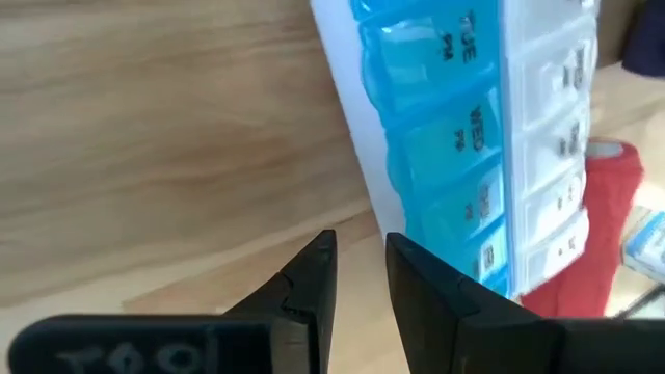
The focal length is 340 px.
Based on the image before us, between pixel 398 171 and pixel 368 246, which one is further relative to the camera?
pixel 368 246

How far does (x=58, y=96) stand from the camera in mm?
81

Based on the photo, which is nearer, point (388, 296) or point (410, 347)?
point (410, 347)

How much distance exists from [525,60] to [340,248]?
0.101 meters

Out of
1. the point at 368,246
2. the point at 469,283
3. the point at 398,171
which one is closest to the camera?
the point at 469,283

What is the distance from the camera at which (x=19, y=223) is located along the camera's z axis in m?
0.086

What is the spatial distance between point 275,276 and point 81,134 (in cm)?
6.3

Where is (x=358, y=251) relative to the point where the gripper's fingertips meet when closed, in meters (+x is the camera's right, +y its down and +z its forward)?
(0.001, 0.008, 0.038)

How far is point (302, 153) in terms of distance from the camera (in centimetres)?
11.8

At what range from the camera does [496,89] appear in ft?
0.397

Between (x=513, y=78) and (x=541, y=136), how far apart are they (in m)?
0.032

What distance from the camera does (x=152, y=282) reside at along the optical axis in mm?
108

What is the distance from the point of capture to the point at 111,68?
8.4 centimetres

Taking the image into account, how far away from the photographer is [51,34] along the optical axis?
3.00 inches

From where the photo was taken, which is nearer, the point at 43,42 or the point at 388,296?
the point at 43,42

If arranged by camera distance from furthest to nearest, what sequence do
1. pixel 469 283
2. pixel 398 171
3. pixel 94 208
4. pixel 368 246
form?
pixel 368 246 > pixel 398 171 > pixel 94 208 > pixel 469 283

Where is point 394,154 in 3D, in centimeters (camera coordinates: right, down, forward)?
(2.0, -1.2, 11.1)

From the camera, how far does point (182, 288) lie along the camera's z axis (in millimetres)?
114

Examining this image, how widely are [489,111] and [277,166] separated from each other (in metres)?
0.079

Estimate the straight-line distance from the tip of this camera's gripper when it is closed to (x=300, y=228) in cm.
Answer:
3.0

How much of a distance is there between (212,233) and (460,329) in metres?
0.083

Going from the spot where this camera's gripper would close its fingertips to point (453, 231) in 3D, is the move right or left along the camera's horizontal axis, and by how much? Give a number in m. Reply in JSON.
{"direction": "right", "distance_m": 0.036}

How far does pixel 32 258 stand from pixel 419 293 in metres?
0.102

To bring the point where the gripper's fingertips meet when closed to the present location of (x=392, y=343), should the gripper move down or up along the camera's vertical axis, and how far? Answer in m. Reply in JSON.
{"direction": "down", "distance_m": 0.065}

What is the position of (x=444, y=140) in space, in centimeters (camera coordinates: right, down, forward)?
(3.8, -1.7, 11.7)

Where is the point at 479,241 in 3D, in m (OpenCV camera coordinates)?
(0.060, 0.021, 0.138)

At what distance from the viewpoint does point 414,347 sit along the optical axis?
0.080 metres
